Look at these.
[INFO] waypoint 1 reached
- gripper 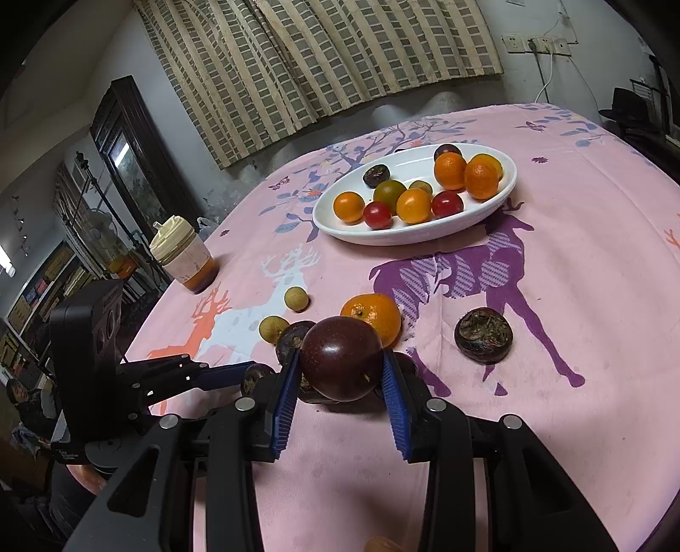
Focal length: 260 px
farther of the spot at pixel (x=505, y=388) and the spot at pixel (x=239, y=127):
spot at pixel (x=239, y=127)
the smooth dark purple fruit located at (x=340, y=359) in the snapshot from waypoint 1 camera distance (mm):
108
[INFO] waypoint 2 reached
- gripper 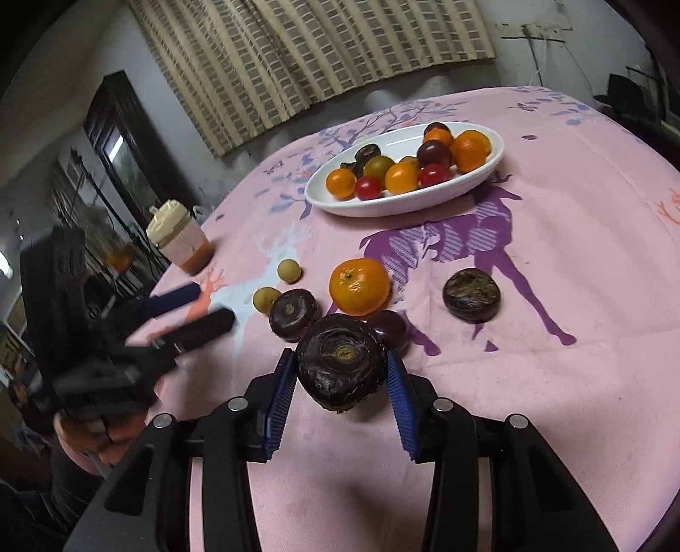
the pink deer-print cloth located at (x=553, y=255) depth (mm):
141
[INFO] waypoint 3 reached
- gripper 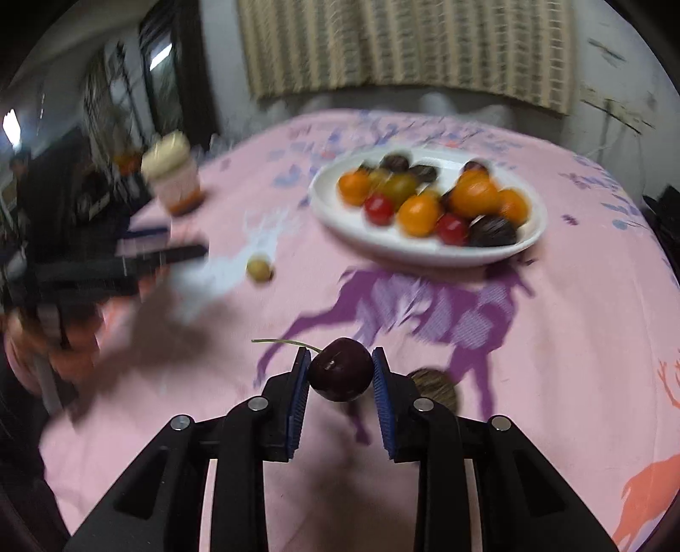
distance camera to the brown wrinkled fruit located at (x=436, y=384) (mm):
127
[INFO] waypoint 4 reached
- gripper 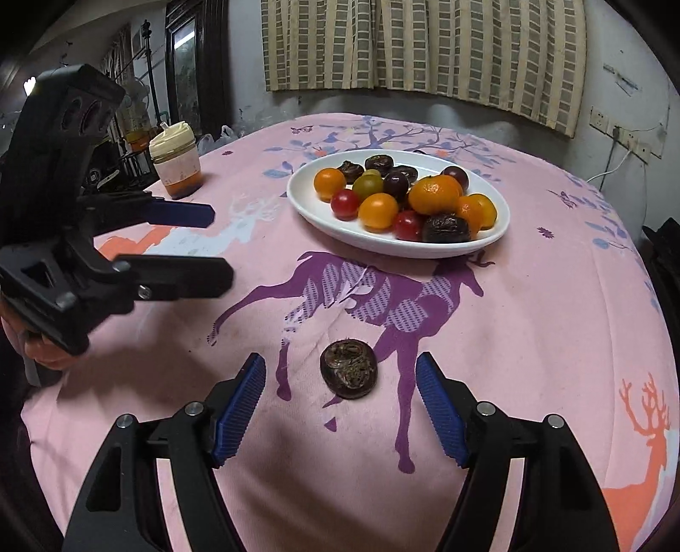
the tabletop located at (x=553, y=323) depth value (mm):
167
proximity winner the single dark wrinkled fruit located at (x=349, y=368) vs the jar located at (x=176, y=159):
single dark wrinkled fruit
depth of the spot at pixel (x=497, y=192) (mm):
262
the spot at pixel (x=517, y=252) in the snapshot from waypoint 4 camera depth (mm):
233
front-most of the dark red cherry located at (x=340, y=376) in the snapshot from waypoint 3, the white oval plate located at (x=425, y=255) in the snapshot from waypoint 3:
dark red cherry
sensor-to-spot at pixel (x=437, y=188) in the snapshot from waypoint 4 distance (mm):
189
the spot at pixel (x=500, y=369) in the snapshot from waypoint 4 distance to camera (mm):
149
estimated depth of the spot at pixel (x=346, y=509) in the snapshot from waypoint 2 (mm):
99
